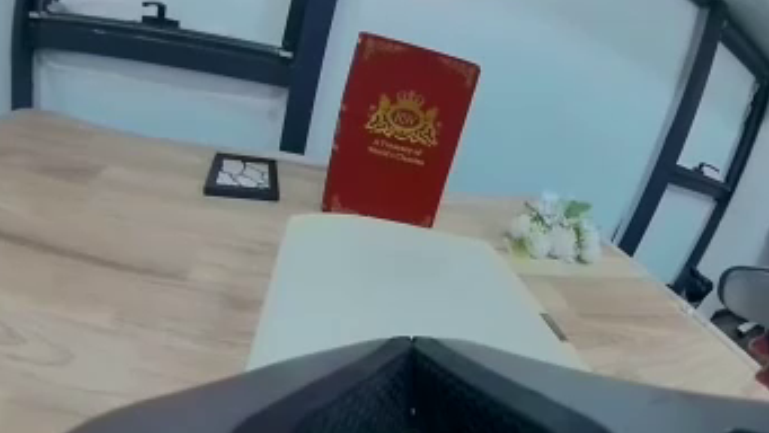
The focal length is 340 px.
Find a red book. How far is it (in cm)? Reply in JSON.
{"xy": [398, 131], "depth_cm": 47.7}
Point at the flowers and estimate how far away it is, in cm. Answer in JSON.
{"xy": [553, 228], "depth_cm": 56.1}
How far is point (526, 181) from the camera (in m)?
1.327
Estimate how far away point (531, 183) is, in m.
1.336
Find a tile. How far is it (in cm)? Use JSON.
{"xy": [242, 177], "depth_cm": 52.4}
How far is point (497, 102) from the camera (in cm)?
116.9
